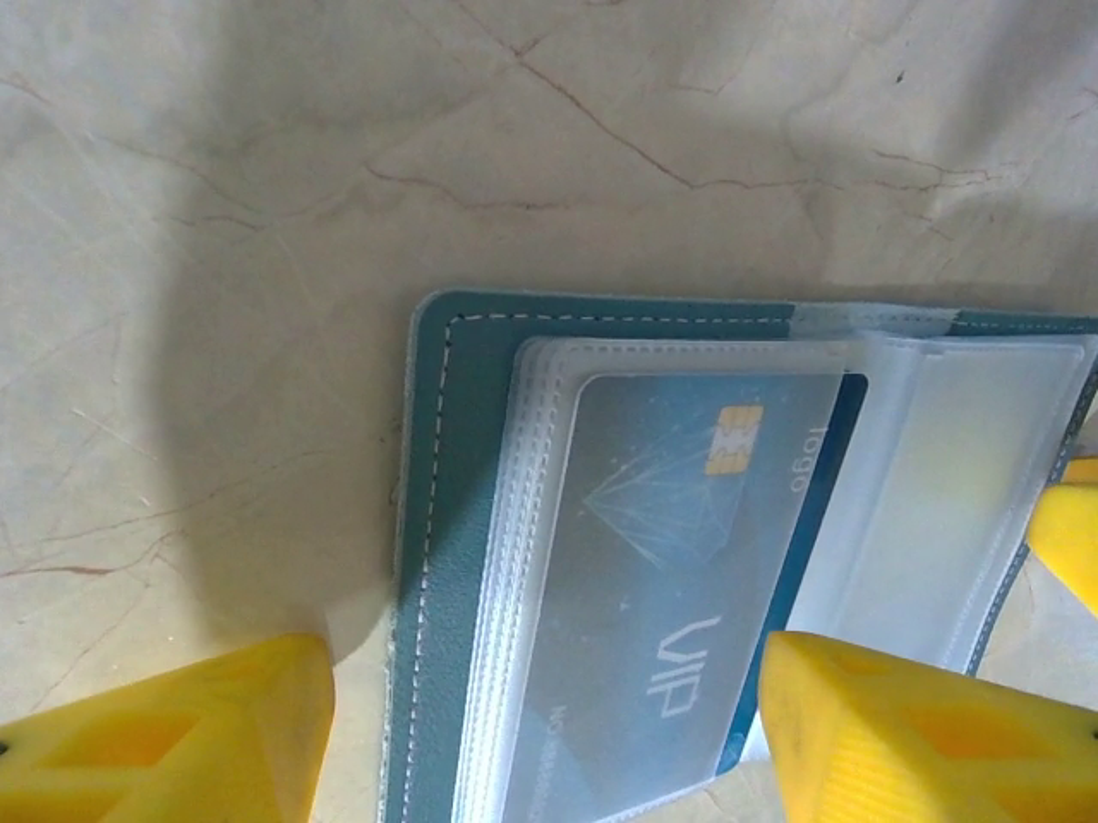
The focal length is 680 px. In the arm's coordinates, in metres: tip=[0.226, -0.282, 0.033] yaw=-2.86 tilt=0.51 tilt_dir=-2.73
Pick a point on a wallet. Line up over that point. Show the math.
Wallet: at (649, 484)
Going straight down, the gripper lands at: (525, 643)
Offset right in the picture ≈ 0.018 m
Offset up in the picture ≈ 0.022 m
Picture right, in the arm's axes = (cos(yaw), sin(yaw)) = (cos(-2.86), sin(-2.86)) = (-0.961, -0.278)
Picture up, in the arm's axes = (-sin(yaw), cos(yaw)) = (0.278, -0.961)
Move = offset right · picture right + offset up · picture up = 0.018 · (-0.961, -0.278) + 0.022 · (0.278, -0.961) = (-0.011, -0.026) m
Target = tip + move = (0.226, -0.282) + (-0.011, -0.026) = (0.215, -0.308) m
Length of the move = √((-0.011)² + (-0.026)²) = 0.028 m
Lined up to begin with (within 0.02 m)? 0.028 ≥ 0.02, so no
